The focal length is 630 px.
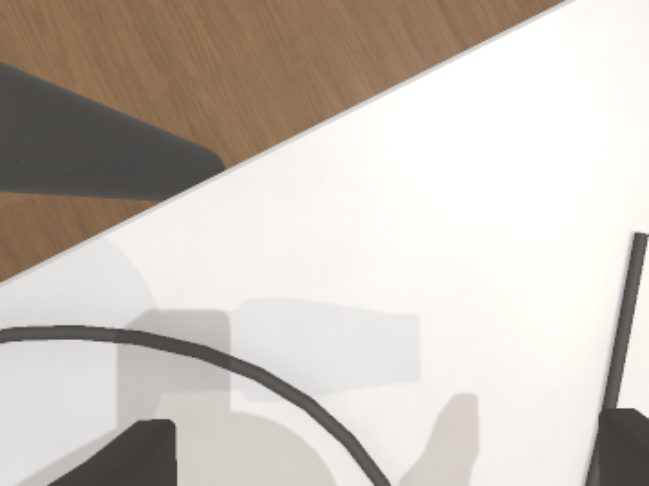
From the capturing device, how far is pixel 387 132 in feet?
0.772

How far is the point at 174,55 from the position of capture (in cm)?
99.9

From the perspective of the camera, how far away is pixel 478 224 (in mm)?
235

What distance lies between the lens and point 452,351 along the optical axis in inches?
9.36

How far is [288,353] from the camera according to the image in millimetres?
242

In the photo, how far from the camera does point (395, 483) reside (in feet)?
0.793
